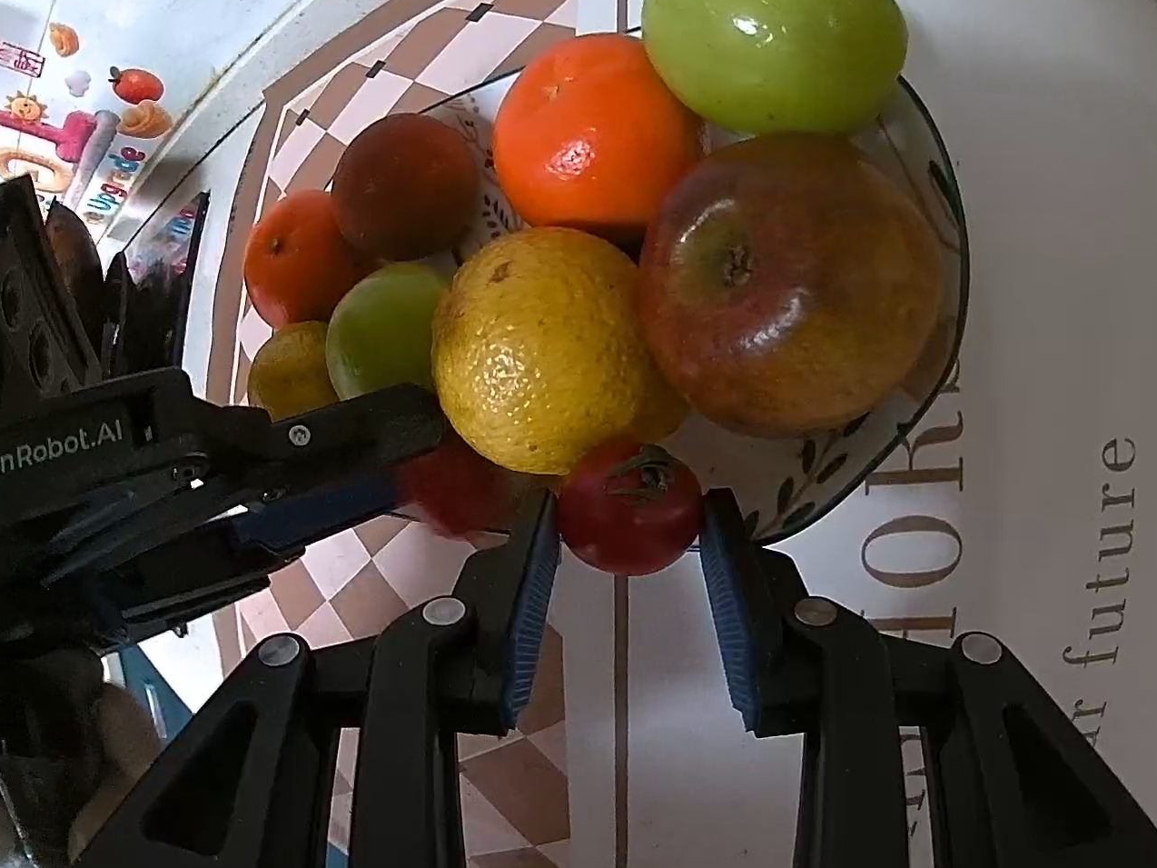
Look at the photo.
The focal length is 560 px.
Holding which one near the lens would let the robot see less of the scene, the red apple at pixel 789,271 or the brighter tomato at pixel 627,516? The red apple
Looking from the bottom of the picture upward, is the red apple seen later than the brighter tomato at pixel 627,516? Yes
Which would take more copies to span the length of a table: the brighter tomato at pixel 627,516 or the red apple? The brighter tomato
